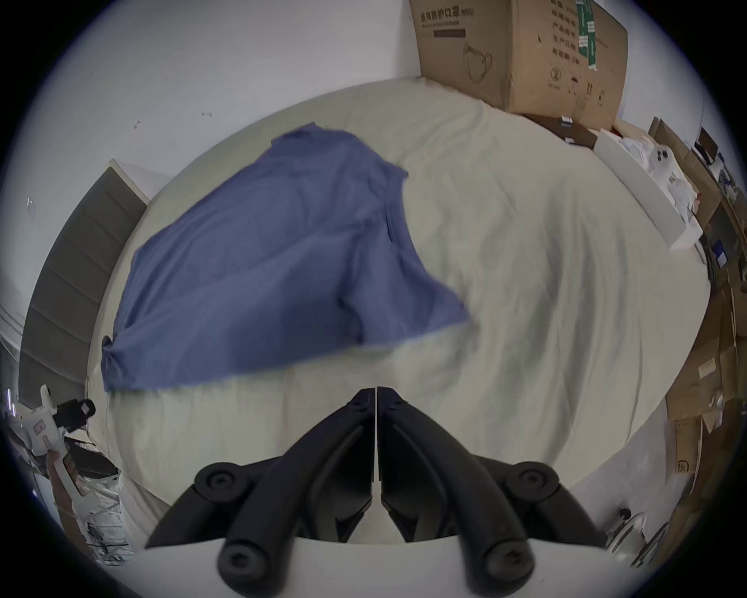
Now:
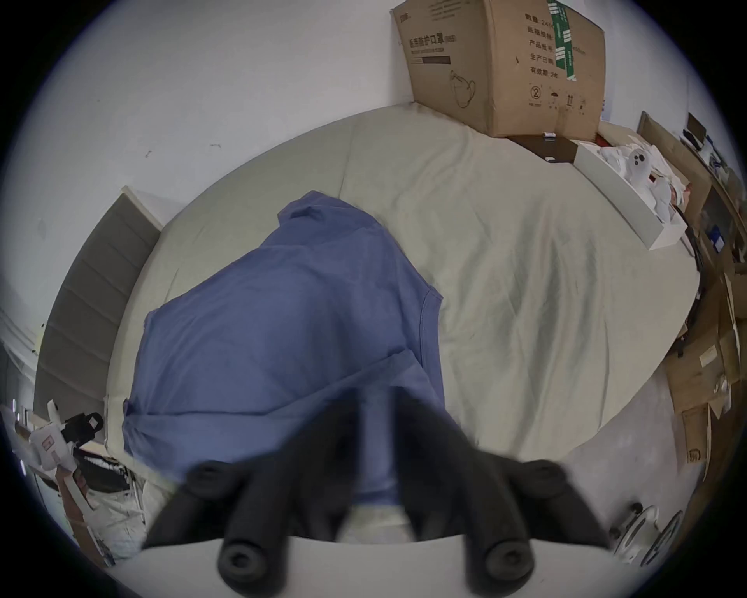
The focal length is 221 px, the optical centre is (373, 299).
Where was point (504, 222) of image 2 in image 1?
[529, 194]
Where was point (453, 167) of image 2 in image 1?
[467, 133]
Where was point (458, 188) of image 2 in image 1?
[475, 154]
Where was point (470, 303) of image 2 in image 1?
[497, 283]
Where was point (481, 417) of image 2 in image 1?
[509, 434]
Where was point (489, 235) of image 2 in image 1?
[514, 205]
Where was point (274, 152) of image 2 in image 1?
[267, 120]
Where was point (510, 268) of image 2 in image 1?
[540, 244]
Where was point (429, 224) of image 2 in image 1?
[442, 186]
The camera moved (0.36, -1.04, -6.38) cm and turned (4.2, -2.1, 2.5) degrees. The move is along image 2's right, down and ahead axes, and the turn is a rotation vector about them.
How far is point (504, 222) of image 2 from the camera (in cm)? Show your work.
Match in image 1: (529, 194)
Lens distortion: too large to triangulate
Depth by eye ≈ 27.3 cm
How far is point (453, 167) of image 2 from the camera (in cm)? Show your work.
Match in image 1: (467, 133)
Lens distortion: too large to triangulate
Depth by eye ≈ 36.3 cm
